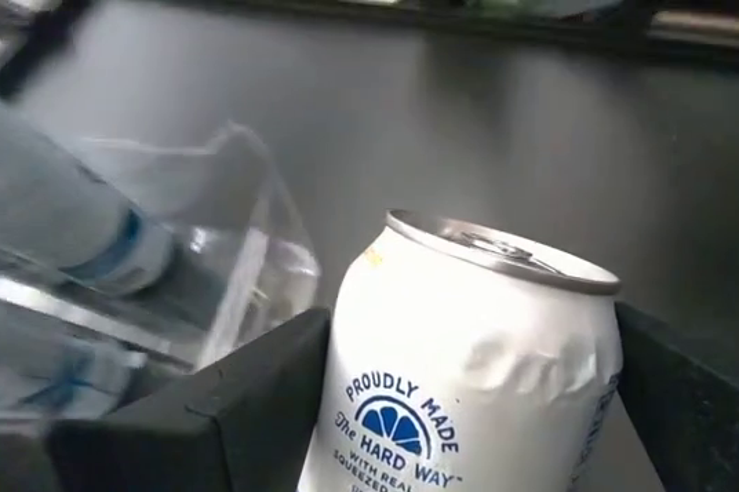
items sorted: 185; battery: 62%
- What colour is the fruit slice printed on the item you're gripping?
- Blue
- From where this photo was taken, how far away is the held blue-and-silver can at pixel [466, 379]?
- ~77mm
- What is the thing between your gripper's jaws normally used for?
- Holding a drink
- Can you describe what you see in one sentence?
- A dented white drink can with blue lettering is between my dark gripper jaws, with a clear plastic container and some blurry white-and-blue items to the left against a grey background.
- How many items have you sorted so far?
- 185 items
